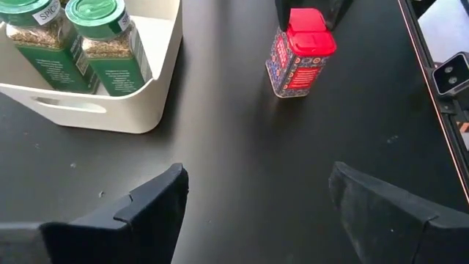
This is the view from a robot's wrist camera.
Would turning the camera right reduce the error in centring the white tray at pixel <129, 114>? No.
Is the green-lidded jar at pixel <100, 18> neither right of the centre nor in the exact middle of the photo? Yes.
